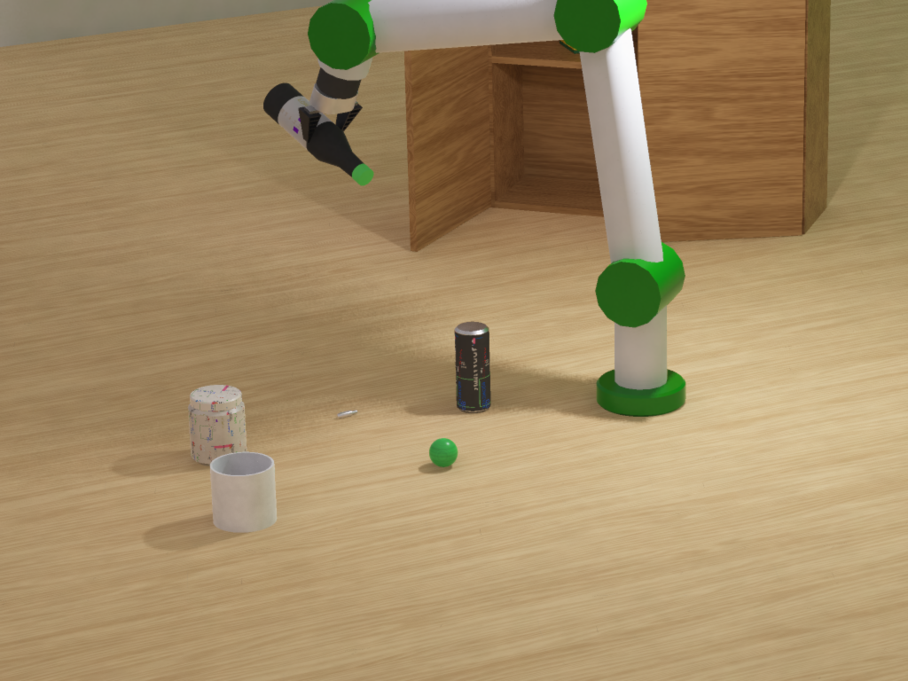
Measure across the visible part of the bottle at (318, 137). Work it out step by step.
True size ≈ 5.8 cm
Edges: (307, 150), (332, 122)
Size in the image = √((332 - 307)² + (150 - 122)²) = 38 px
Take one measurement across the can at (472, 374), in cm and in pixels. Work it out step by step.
True size ≈ 14.1 cm
Edges: (471, 322), (473, 412)
Size in the image = √((473 - 471)² + (412 - 322)²) = 90 px
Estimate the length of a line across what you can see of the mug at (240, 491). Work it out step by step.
True size ≈ 8.8 cm
Edges: (212, 493), (275, 490)
Size in the image = √((275 - 212)² + (493 - 490)²) = 63 px
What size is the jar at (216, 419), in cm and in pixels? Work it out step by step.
True size ≈ 10.8 cm
Edges: (214, 385), (219, 455)
Size in the image = √((219 - 214)² + (455 - 385)²) = 70 px
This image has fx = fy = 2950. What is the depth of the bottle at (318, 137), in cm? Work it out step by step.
Depth = focal length · true size / size in the image = 2950 · 5.8 / 38 = 450.3 cm
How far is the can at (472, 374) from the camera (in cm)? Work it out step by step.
Depth = focal length · true size / size in the image = 2950 · 14.1 / 90 = 462.2 cm
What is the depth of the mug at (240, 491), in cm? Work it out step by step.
Depth = focal length · true size / size in the image = 2950 · 8.8 / 63 = 412.1 cm
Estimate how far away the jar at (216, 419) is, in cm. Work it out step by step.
Depth = focal length · true size / size in the image = 2950 · 10.8 / 70 = 455.1 cm
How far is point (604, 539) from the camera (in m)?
4.074
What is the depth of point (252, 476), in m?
4.103
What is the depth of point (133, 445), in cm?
444.9
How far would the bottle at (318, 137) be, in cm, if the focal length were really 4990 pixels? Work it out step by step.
Depth = focal length · true size / size in the image = 4990 · 5.8 / 38 = 761.6 cm
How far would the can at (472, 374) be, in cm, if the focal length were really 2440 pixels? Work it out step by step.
Depth = focal length · true size / size in the image = 2440 · 14.1 / 90 = 382.3 cm
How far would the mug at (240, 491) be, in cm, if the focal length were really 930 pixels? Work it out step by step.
Depth = focal length · true size / size in the image = 930 · 8.8 / 63 = 129.9 cm
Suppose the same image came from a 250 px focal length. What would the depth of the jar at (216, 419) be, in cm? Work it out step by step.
Depth = focal length · true size / size in the image = 250 · 10.8 / 70 = 38.6 cm
